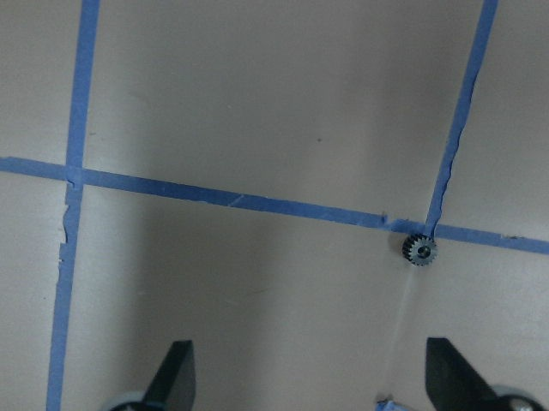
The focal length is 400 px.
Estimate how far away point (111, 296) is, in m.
0.27
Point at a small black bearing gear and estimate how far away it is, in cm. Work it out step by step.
Location: (418, 247)
Edge pixels: (402, 250), (437, 250)
Span in the image = 437 - 402 = 35 px
Actual span ≈ 2.4 cm
Depth = focal length * actual span / span in the image = 400 * 2.4 / 35 = 27.4 cm
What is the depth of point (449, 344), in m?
0.14
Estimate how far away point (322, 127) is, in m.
0.26
